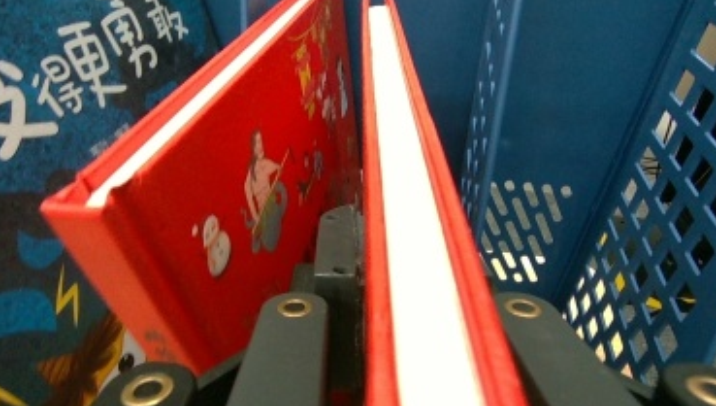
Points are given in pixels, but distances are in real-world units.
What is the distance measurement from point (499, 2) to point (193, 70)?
14.6 centimetres

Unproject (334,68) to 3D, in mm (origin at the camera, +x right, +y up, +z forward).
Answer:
(-10, 59, 188)

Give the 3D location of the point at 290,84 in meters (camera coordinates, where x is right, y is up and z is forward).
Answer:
(-0.021, 0.037, 0.132)

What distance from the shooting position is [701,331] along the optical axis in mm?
148

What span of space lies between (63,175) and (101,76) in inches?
1.69

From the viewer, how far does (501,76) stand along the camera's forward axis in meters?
0.128

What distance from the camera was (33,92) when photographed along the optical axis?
137 mm

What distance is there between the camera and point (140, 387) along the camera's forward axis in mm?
55

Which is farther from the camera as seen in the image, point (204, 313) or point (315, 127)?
point (315, 127)

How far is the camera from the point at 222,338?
7.7 cm

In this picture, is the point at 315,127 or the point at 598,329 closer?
the point at 315,127

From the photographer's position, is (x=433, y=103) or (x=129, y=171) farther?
(x=433, y=103)

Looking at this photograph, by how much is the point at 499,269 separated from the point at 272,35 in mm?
236

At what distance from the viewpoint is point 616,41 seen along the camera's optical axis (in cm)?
19.8

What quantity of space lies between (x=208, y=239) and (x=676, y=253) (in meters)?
0.179

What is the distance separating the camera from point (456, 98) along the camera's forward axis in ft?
0.749

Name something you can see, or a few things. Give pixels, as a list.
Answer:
- red book [422, 272]

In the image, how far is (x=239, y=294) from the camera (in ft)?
0.278
